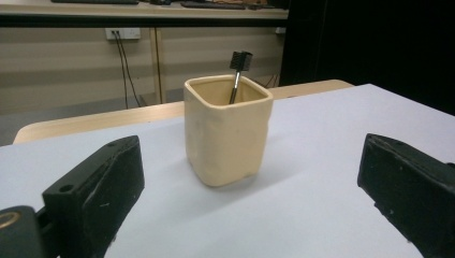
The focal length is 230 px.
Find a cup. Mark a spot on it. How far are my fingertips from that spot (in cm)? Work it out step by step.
Where the fingertips would meet: pixel (247, 144), depth ≈ 11.4 cm
Cup: pixel (226, 128), depth ≈ 22.8 cm
Ahead = object depth − fingertip depth = 22.8 − 11.4 = 11.4 cm
Right of the fingertips ≈ -1.1 cm
Down from the fingertips ≈ -0.8 cm
Total distance = √(ahead² + right² + down²) = √(11.4² + (-1.1)² + (-0.8)²) = 11.5 cm
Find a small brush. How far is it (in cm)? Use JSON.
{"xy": [240, 61], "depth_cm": 28.9}
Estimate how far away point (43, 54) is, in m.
1.100
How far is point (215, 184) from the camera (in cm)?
26.8
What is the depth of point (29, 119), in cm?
135.1
